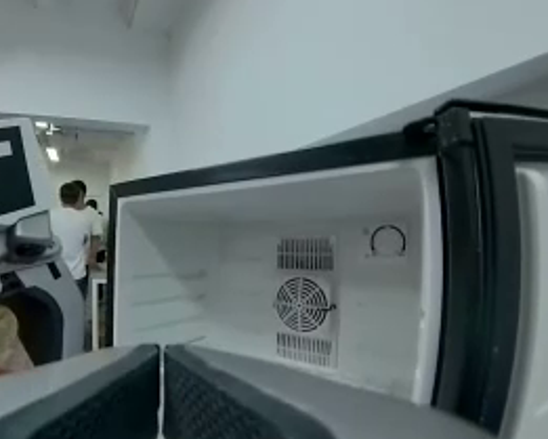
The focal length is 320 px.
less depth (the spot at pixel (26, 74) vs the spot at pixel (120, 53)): spot at pixel (26, 74)
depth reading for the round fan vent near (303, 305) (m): 0.485
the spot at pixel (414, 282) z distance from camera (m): 0.421
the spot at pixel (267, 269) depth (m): 0.523
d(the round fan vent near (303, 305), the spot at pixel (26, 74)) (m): 2.617
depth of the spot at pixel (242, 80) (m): 1.526
